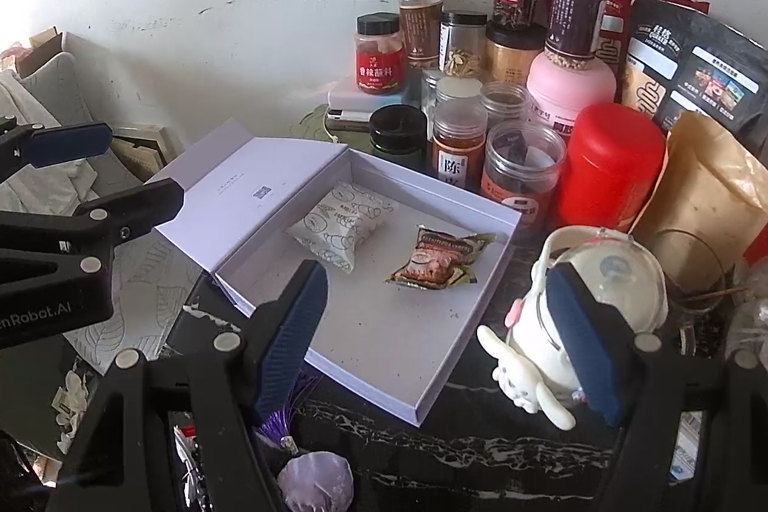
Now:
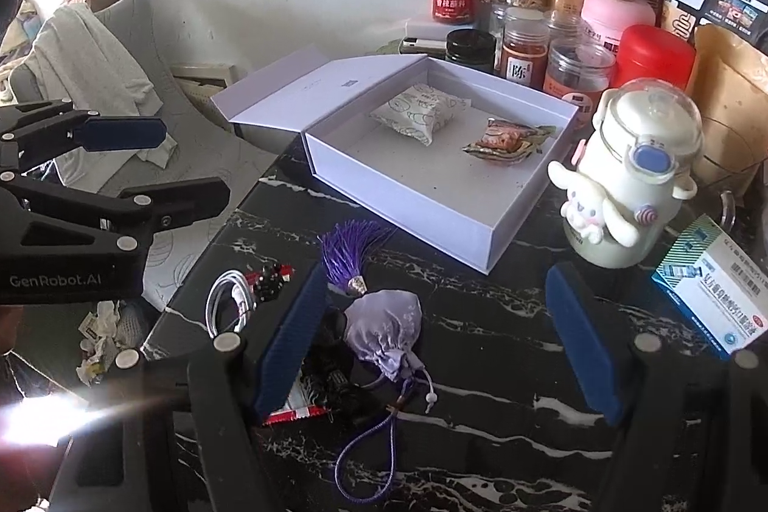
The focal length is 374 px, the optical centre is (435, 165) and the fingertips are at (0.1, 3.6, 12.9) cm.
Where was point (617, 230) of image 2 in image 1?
[552, 414]
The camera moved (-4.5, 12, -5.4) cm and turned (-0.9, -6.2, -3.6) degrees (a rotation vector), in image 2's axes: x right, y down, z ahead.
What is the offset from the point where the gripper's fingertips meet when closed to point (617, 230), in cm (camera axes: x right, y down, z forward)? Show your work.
Same point in image 1: (552, 414)
Lens distortion: too large to triangulate
Estimated depth ≈ 24.6 cm
Right of the camera ≈ 13.2 cm
Down from the camera ≈ 4.7 cm
Offset = (right, down, depth) − fingertips = (13.2, 4.7, 24.6) − (0.1, 3.6, 12.9) = (13.1, 1.1, 11.7) cm
If I closed now, would that point be between the fingertips? no
